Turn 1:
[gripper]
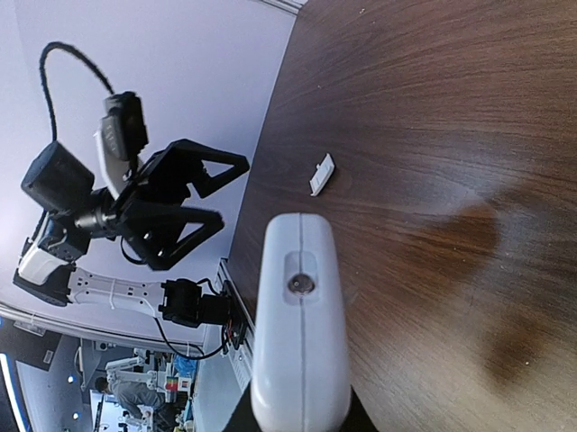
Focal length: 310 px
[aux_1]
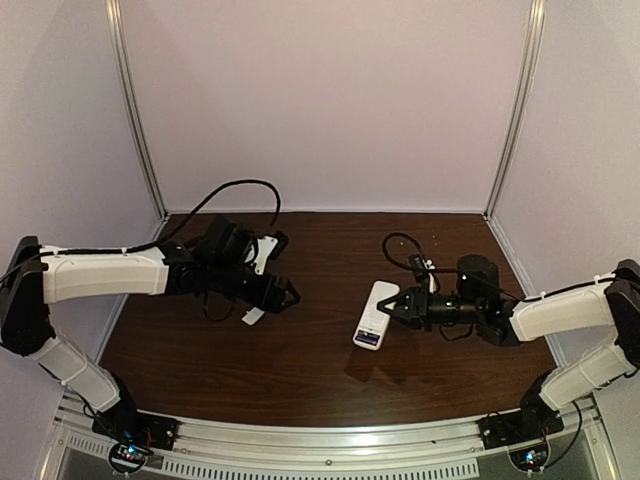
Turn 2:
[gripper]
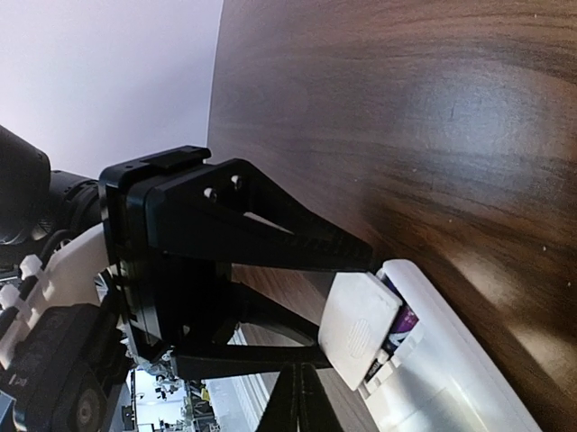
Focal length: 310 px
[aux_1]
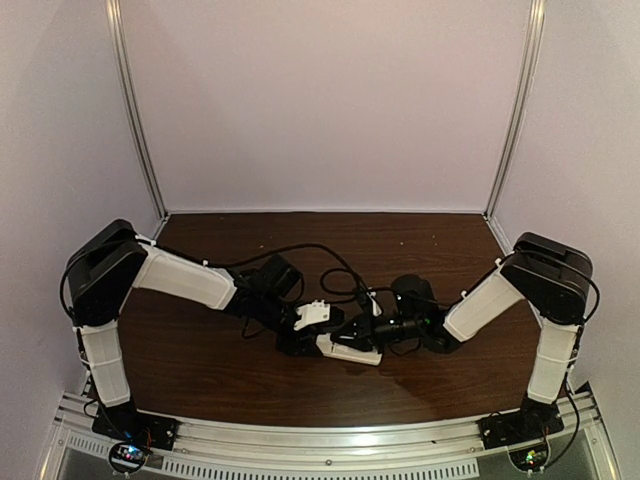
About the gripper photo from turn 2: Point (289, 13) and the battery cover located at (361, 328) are 22 centimeters apart.
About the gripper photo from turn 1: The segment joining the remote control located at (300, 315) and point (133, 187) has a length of 24 centimeters.
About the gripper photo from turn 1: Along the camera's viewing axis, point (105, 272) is 69 centimeters out.
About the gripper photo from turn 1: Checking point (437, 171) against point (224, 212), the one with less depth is point (437, 171).
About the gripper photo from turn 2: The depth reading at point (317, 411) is 6 centimeters.
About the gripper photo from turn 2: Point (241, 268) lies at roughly 34 centimeters from the camera.
